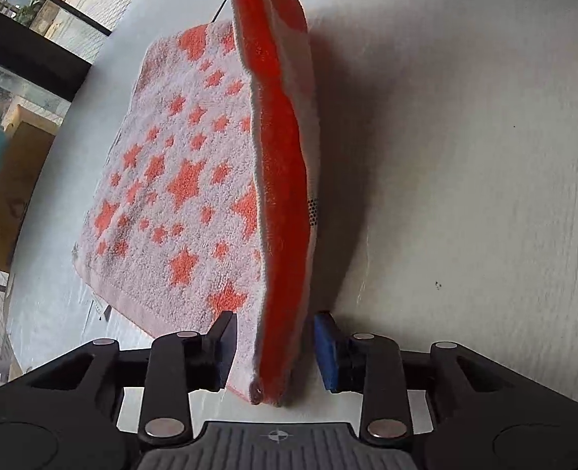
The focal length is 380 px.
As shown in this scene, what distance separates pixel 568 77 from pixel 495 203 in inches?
2.95

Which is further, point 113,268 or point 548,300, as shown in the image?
point 113,268

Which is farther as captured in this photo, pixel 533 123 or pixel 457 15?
pixel 457 15

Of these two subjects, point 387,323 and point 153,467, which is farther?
point 387,323

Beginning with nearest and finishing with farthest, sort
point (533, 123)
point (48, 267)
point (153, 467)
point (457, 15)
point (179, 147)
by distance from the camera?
point (153, 467) < point (533, 123) < point (457, 15) < point (179, 147) < point (48, 267)

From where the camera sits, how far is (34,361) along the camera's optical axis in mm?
343

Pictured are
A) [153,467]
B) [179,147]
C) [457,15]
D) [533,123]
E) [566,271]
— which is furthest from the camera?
[179,147]

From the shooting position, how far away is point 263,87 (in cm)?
15.6

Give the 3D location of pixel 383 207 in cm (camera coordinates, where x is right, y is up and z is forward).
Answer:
(4.3, 1.3, 16.9)

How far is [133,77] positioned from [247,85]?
217 mm

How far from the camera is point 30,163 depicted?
58.2cm

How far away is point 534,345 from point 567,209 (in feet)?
0.179

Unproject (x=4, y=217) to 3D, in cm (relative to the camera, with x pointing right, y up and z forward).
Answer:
(-54.6, 3.2, 58.0)

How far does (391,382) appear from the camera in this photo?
0.269 feet

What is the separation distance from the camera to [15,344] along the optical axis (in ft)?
1.300

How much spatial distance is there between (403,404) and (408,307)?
8.5 centimetres

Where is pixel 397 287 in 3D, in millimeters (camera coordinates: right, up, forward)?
(46, -22, 155)

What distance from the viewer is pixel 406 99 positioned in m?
0.176

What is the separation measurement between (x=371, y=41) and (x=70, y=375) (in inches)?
8.56

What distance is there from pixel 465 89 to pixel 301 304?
0.419 ft

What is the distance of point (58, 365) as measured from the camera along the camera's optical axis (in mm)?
75

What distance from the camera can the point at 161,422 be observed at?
6.1 centimetres

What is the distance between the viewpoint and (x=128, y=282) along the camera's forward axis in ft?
0.824
